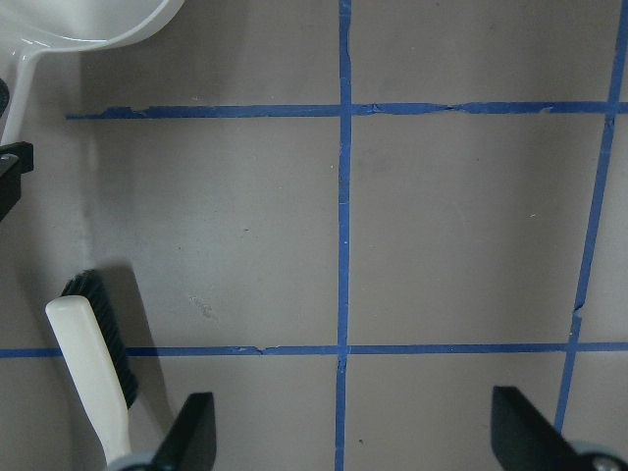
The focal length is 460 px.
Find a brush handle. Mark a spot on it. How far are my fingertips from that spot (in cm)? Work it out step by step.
Where the fingertips would meet: at (349, 399), depth ≈ 16.0 cm
Brush handle: at (71, 314), depth ≈ 39.8 cm
Forward = object depth − fingertip depth = 39.8 − 16.0 = 23.8 cm
Right of the fingertips ≈ -22.5 cm
Down from the fingertips ≈ 1.1 cm
Straight-line distance = √(forward² + right² + down²) = √(23.8² + (-22.5)² + 1.1²) = 32.8 cm
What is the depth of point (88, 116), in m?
0.406
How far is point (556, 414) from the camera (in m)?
0.498
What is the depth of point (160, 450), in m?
0.113
